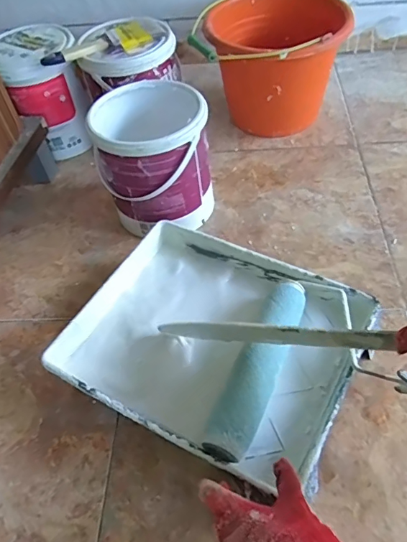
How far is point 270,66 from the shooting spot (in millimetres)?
779

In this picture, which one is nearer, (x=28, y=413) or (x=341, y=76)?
(x=28, y=413)

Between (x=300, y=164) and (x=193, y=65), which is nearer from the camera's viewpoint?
(x=300, y=164)

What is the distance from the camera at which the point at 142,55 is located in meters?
0.785

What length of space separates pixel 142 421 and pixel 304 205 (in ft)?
1.584

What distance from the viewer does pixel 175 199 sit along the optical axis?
712mm

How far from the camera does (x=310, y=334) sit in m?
0.450

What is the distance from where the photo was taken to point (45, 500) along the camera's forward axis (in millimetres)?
517

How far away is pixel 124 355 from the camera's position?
59.1cm

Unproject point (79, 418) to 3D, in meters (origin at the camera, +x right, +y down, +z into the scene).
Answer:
(-0.163, 0.194, 0.578)

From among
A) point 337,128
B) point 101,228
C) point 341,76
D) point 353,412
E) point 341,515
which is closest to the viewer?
point 341,515

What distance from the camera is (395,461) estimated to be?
50.7 centimetres

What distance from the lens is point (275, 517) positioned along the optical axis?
1.216ft

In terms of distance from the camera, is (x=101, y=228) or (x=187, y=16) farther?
(x=187, y=16)

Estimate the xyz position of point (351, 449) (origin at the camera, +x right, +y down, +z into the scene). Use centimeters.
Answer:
(17.7, 21.4, 51.8)

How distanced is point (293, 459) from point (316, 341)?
0.461ft

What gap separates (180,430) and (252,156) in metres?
0.585

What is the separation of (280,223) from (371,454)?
40.0 centimetres

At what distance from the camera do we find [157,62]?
2.616 feet

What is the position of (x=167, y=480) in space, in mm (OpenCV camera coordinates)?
(-42, 249, 518)

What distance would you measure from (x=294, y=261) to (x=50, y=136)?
1.850 ft

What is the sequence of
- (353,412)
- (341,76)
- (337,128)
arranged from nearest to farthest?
1. (353,412)
2. (337,128)
3. (341,76)

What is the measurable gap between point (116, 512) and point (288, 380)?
9.98 inches
